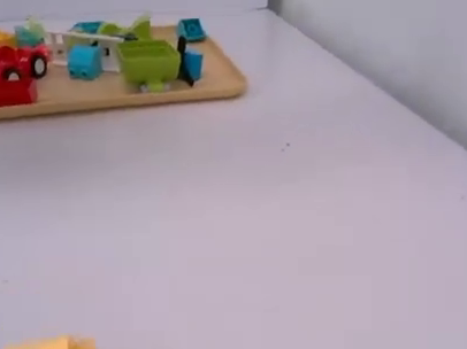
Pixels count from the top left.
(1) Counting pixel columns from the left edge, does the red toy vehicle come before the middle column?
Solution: yes
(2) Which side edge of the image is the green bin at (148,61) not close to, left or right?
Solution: right
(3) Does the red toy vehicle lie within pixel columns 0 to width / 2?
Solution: yes
